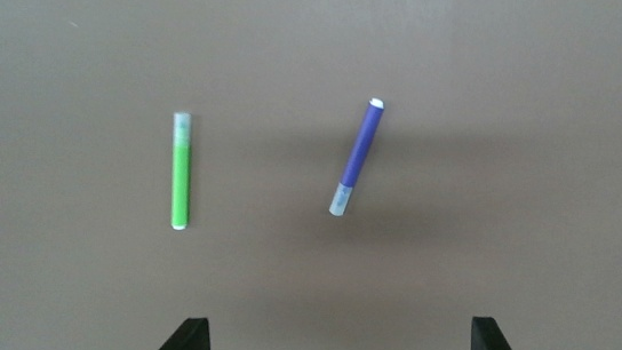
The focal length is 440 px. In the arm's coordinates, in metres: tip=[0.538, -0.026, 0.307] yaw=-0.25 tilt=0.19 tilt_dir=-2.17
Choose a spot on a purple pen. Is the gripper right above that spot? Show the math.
Purple pen: pixel (372, 116)
Going straight down, the gripper lands at: (379, 140)
Error right in the image: about -0.007 m
Error up in the image: about 0.027 m
Image right, in the arm's axes = (cos(yaw), sin(yaw)) = (cos(-0.25), sin(-0.25)) = (0.969, -0.247)
Image up, in the arm's axes = (-sin(yaw), cos(yaw)) = (0.247, 0.969)
Move = error right * image right + error up * image up = -0.007 * (0.969, -0.247) + 0.027 * (0.247, 0.969) = (0.000, 0.028) m
Goal = tip + move = (0.538, -0.026) + (0.000, 0.028) = (0.538, 0.002) m
Distance to move = sqrt(0.000^2 + 0.028^2) = 0.028 m
Lined up (within 0.02 m)? 0.028 >= 0.02, so no
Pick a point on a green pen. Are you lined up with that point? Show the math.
Green pen: pixel (181, 120)
Going straight down, the gripper lands at: (379, 140)
Error right in the image: about -0.210 m
Error up in the image: about 0.023 m
Image right, in the arm's axes = (cos(yaw), sin(yaw)) = (cos(-0.25), sin(-0.25)) = (0.969, -0.247)
Image up, in the arm's axes = (-sin(yaw), cos(yaw)) = (0.247, 0.969)
Move = error right * image right + error up * image up = -0.210 * (0.969, -0.247) + 0.023 * (0.247, 0.969) = (-0.198, 0.074) m
Goal = tip + move = (0.538, -0.026) + (-0.198, 0.074) = (0.340, 0.048) m
Distance to move = sqrt((-0.198)^2 + 0.074^2) = 0.211 m
Lined up (within 0.02 m)? 0.211 >= 0.02, so no
